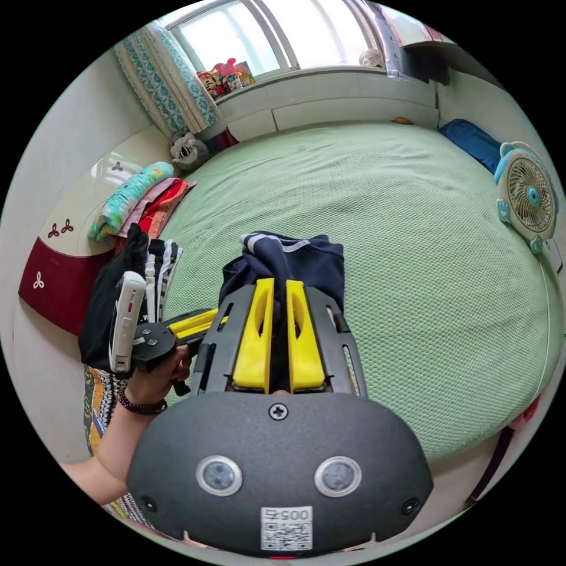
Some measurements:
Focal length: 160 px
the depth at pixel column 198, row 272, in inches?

From where the picture was taken, pixel column 198, row 272 is about 16.5 inches away.

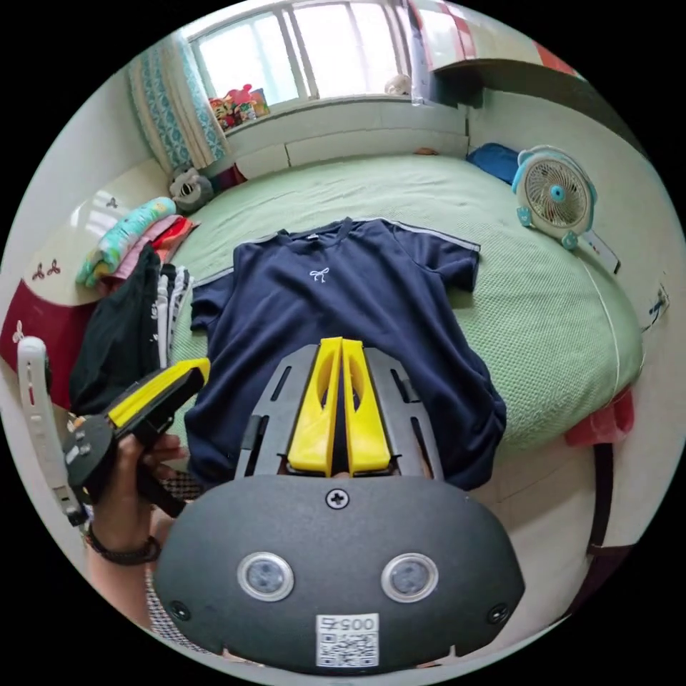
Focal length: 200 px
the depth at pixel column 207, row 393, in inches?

From where the picture was taken, pixel column 207, row 393 is about 12.1 inches away.

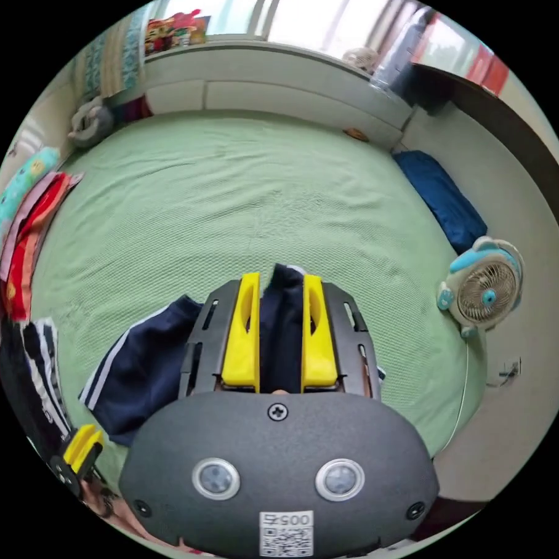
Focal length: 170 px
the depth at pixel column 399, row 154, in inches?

From where the picture was taken, pixel column 399, row 154 is about 33.7 inches away.

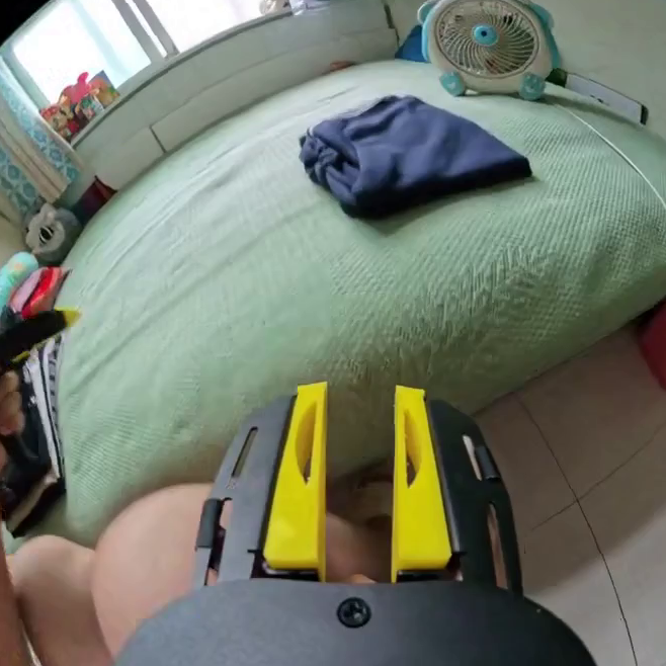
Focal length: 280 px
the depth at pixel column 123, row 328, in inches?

From where the picture was taken, pixel column 123, row 328 is about 16.5 inches away.

